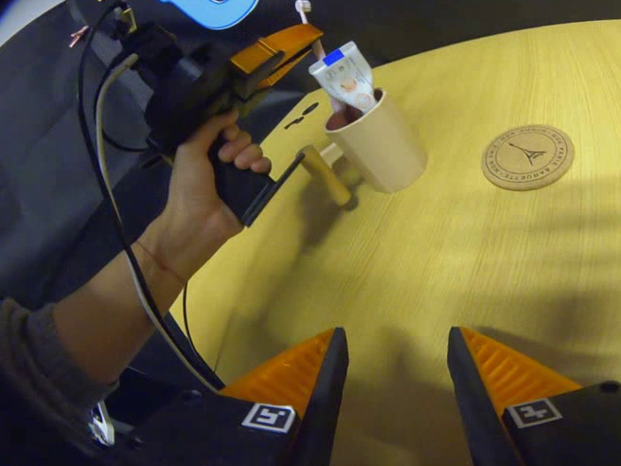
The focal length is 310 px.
Estimate the distance between the camera and pixel (577, 334). (Unit: cm) A rough figure will do. Number only. Answer: 11
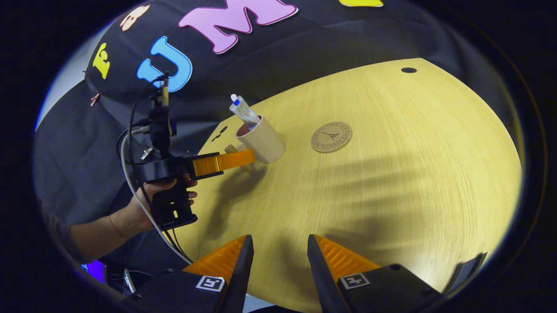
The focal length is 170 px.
Estimate the distance between the camera and the coaster at (331, 136). (Unit: cm) A rough figure will do. Number only. Answer: 30
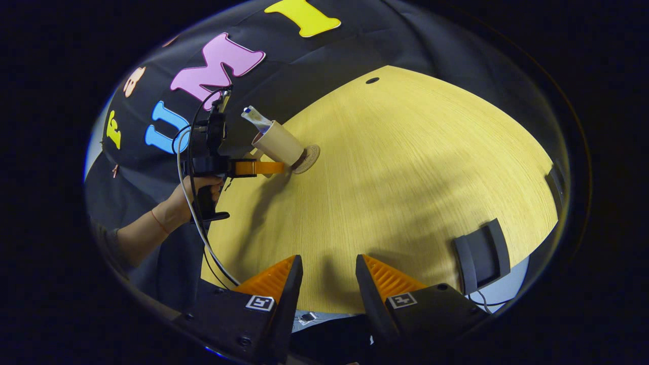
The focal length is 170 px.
Estimate the distance between the camera and the cup at (278, 143). (Unit: cm) A rough figure will do. Number only. Answer: 31
